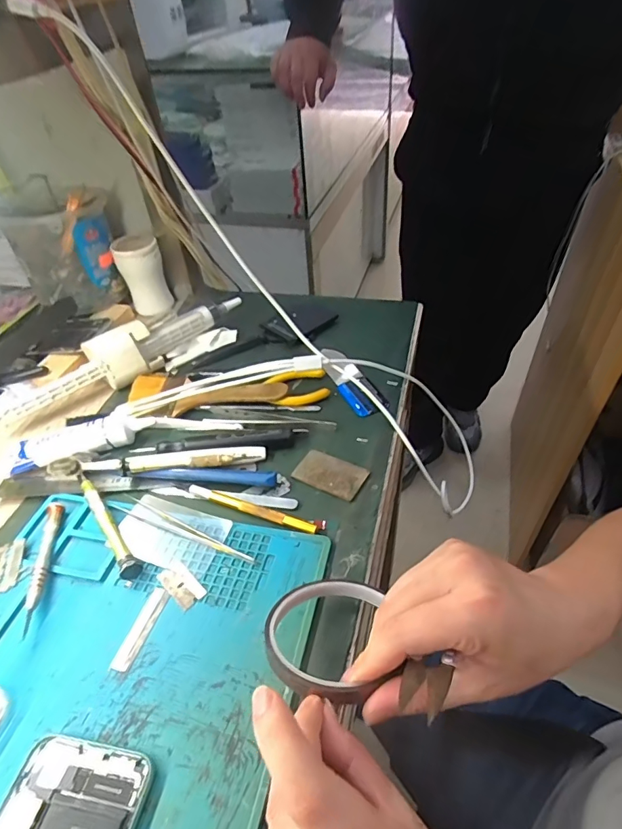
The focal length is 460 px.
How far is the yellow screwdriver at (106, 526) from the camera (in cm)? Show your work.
Edge pixels: (82, 473), (131, 580)
Physical size across the line of sight: about 9.4 cm
Apparent size = sqrt((131 - 82)^2 + (580 - 473)^2) = 118 px
Distance from the camera = focal length * physical size / apparent size = 460 * 9.4 / 118 = 36.6 cm
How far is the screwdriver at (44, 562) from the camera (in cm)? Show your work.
Edge pixels: (58, 502), (26, 635)
Physical size across the line of sight: about 10.3 cm
Apparent size = sqrt((58 - 26)^2 + (635 - 502)^2) = 137 px
Distance from the camera = focal length * physical size / apparent size = 460 * 10.3 / 137 = 34.6 cm
